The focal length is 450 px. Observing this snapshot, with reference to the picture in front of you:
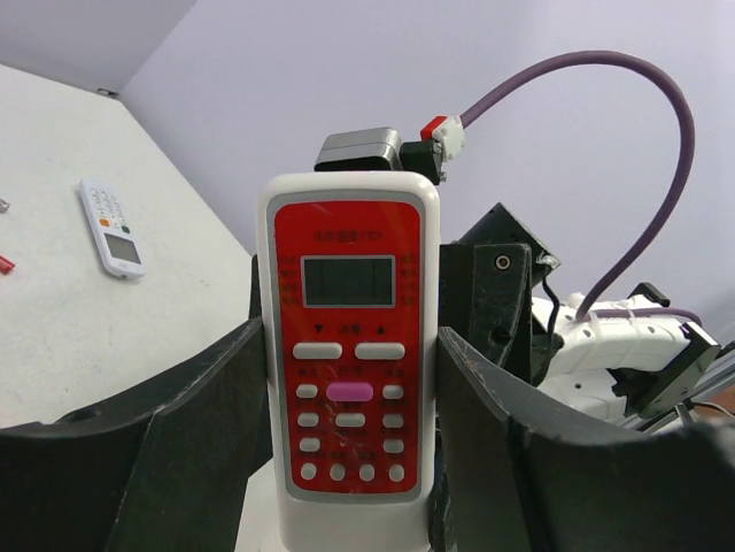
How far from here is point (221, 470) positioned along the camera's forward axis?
4.09 inches

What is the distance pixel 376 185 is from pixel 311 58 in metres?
0.728

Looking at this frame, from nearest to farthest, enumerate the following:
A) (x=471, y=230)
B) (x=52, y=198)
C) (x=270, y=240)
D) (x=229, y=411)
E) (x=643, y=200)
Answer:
1. (x=229, y=411)
2. (x=270, y=240)
3. (x=471, y=230)
4. (x=52, y=198)
5. (x=643, y=200)

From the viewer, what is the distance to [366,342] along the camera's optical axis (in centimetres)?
13.5

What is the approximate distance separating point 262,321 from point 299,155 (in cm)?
69.5

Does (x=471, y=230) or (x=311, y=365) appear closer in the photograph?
(x=311, y=365)

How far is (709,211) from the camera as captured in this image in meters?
0.699

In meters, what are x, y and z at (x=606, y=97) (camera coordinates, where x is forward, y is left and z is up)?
(0.692, -0.375, 0.285)

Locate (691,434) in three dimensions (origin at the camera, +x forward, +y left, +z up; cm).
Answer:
(3.7, -2.7, -1.3)

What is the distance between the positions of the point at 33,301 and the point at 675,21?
2.926 feet

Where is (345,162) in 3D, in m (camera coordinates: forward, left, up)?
(0.217, 0.010, 0.057)

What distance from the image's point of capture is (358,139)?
0.228m

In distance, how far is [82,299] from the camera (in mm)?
431

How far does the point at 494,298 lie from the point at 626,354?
28.7 cm

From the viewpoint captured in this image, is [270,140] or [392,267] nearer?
[392,267]

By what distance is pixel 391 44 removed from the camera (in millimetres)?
732

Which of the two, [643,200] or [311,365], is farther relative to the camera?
[643,200]

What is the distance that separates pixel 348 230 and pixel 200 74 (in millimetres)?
808

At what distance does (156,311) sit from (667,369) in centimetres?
54.1

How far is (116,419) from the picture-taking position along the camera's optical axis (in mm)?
77

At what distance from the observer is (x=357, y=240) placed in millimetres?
129

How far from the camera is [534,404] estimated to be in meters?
0.086

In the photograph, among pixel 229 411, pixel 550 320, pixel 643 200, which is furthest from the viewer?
pixel 643 200
